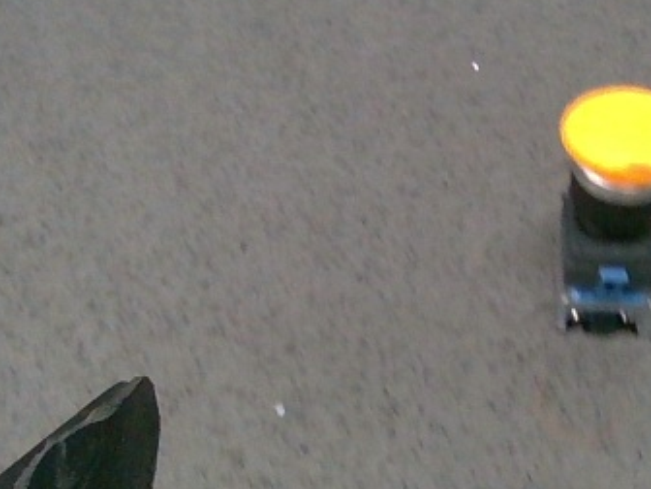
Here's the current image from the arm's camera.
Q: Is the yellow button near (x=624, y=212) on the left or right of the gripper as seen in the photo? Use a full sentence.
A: To line up with the yellow button near (x=624, y=212), the gripper must shift right.
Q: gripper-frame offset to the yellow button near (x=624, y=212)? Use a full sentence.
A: The hand-frame displacement from the fingertips to the yellow button near (x=624, y=212) is 2.3 in to the right, 1.6 in down and 4.7 in forward.
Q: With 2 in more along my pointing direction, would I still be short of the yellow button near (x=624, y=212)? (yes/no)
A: Yes
